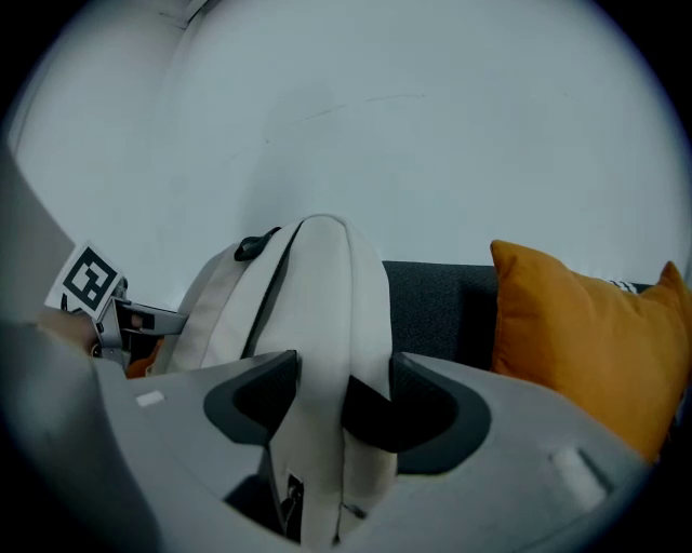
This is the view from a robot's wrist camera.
The camera sees point <471, 229> at a depth of 21 centimetres.
The depth of point <426, 229> is 24 centimetres.
Point <331, 203> has a depth from the camera of 28 centimetres.
